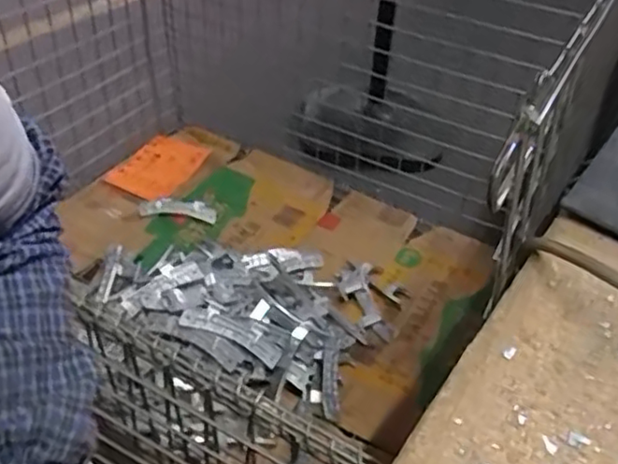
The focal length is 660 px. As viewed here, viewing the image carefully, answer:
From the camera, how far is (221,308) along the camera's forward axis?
1.030 m

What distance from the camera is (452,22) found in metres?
1.213

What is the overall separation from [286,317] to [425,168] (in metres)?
0.517

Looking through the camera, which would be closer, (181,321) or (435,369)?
(181,321)

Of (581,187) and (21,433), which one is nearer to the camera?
(21,433)

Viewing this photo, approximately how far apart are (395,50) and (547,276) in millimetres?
1010

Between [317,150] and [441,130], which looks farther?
[317,150]

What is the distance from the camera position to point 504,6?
1.113m

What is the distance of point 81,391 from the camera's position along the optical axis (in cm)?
35.1

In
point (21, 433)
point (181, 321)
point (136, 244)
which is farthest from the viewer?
point (136, 244)

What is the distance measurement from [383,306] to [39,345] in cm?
92.1

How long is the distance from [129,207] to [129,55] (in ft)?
1.155

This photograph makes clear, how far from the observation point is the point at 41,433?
32.5 cm

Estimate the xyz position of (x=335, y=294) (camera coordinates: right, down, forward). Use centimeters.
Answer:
(4.9, 11.7, 123.3)

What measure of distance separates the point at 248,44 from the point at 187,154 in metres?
0.309

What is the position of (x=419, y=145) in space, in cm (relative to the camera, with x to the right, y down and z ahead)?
(23.4, -18.4, 138.5)

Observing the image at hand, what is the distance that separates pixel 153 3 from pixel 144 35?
0.291 feet

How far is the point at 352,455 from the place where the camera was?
57.0 centimetres

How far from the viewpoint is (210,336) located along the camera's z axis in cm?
96.7

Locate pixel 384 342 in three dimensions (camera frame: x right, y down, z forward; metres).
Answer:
(0.136, 0.199, 1.175)

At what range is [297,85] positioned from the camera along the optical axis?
4.957 ft

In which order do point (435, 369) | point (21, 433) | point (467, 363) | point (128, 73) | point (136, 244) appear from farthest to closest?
point (128, 73) → point (136, 244) → point (435, 369) → point (467, 363) → point (21, 433)

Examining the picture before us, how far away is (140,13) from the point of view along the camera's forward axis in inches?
59.97
